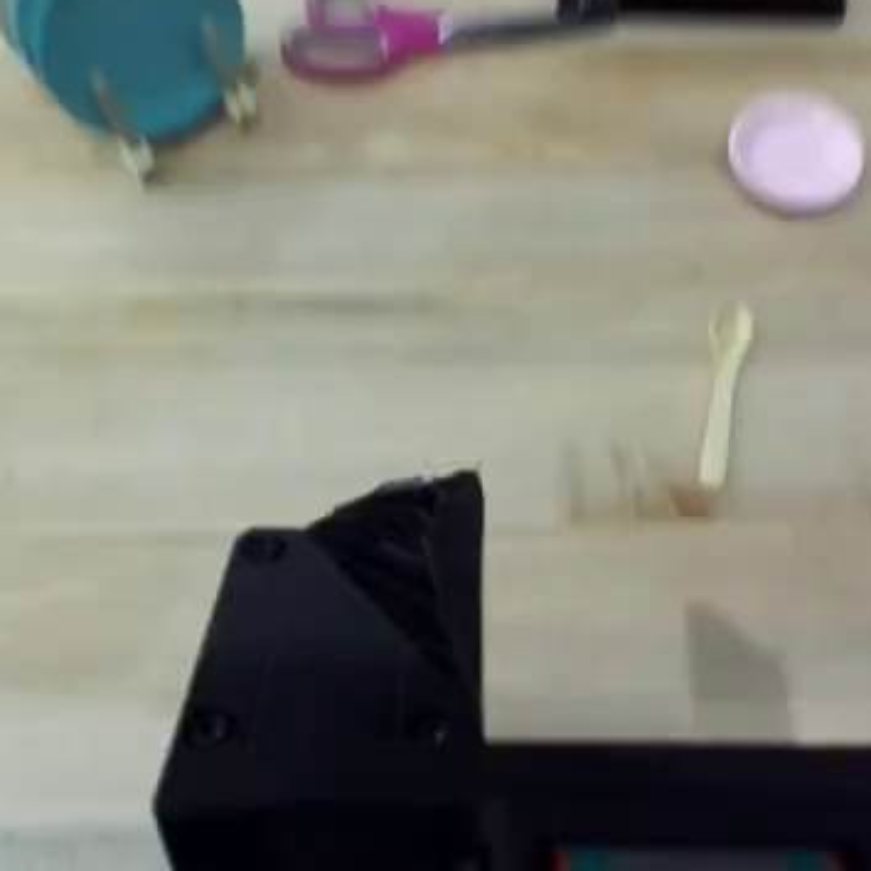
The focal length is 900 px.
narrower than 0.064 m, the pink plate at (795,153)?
no
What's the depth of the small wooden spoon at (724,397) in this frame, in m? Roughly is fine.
around 0.48 m
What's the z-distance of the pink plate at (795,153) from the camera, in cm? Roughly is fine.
around 53 cm
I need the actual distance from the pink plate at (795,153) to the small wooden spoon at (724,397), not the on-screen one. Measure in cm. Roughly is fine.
around 17 cm
